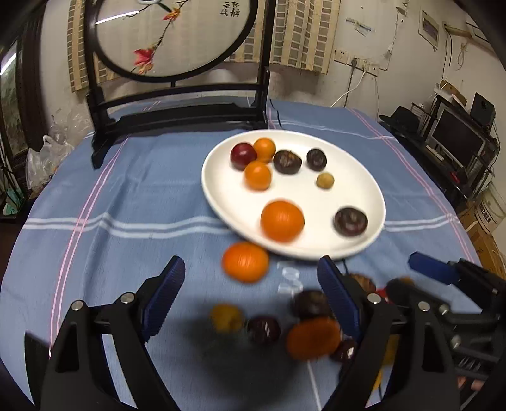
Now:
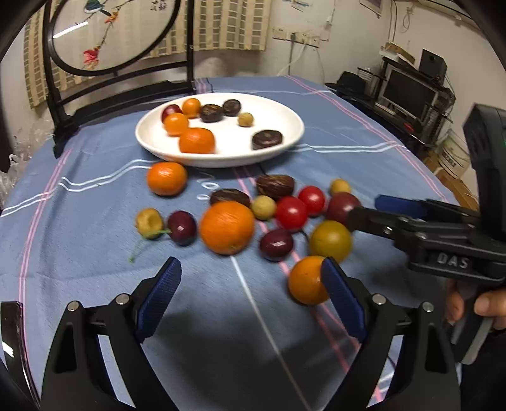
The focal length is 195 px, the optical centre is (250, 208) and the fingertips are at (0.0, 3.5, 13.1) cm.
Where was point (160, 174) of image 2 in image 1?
[239, 264]
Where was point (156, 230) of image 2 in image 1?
[235, 333]
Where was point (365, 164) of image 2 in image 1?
[425, 247]
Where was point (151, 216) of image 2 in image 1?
[232, 318]
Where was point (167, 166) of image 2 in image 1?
[248, 254]
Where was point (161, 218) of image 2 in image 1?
[242, 319]
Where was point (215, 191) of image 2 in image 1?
[298, 289]
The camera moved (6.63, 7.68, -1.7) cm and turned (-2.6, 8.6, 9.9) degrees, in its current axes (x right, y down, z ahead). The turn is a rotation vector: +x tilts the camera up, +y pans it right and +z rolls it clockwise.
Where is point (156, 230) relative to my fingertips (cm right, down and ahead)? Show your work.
In image 1: (235, 333)
Lens distortion: too large to triangulate
Depth ≈ 15.4 cm
Right of the camera ≈ -8.1 cm
Down from the camera ≈ 2.0 cm
From the fingertips = (right, down, depth) − fingertips = (-8.1, 2.0, 15.4) − (0.0, 3.5, 13.1) = (-8.1, -1.5, 2.3) cm
If I closed now, would that point be between the fingertips? no
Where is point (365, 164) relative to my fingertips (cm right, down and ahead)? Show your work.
In image 1: (425, 247)
Lens distortion: too large to triangulate
Depth ≈ 27.1 cm
Right of the camera ≈ 18.6 cm
Down from the camera ≈ -7.0 cm
From the fingertips = (right, down, depth) − fingertips = (18.6, -7.0, 27.1) − (0.0, 3.5, 13.1) = (18.6, -10.5, 14.0) cm
If I closed now, would that point be between the fingertips? no
